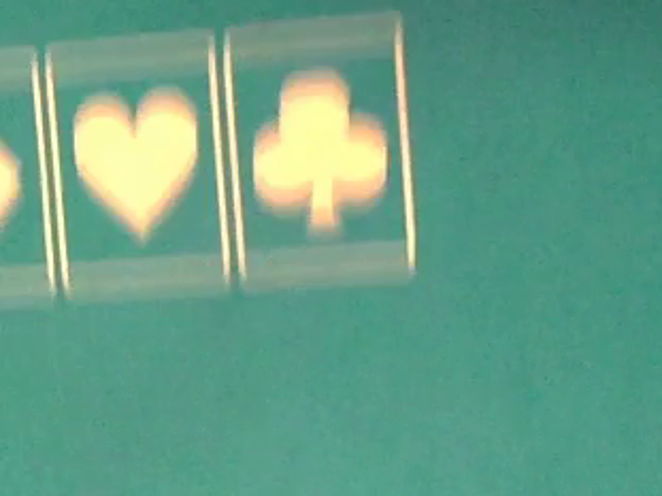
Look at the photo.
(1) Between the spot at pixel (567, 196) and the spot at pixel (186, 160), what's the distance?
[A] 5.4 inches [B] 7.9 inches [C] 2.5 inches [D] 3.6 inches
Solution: D
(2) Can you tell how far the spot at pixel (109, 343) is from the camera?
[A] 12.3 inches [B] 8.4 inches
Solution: B
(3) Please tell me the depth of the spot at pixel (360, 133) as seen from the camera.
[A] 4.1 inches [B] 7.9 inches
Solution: B
